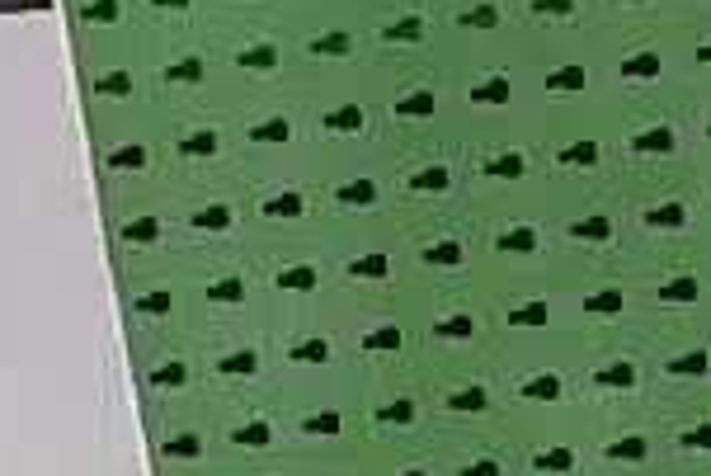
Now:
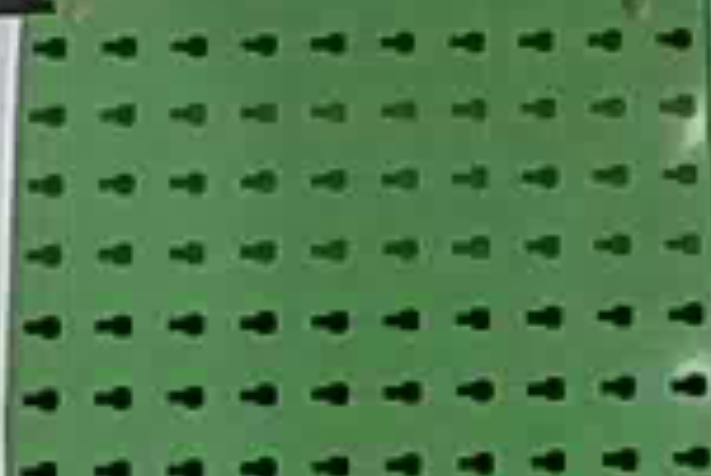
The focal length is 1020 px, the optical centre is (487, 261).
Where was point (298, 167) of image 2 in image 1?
out of view
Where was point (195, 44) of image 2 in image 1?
out of view
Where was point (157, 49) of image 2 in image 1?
out of view
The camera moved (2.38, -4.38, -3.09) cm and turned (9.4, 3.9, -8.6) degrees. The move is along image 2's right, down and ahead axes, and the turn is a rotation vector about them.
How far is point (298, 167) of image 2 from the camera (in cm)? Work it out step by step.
Same point in image 1: out of view, so can't triangulate
Depth ≈ 72.4 cm
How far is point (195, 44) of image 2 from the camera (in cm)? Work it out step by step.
Same point in image 1: out of view, so can't triangulate
Depth ≈ 74.9 cm
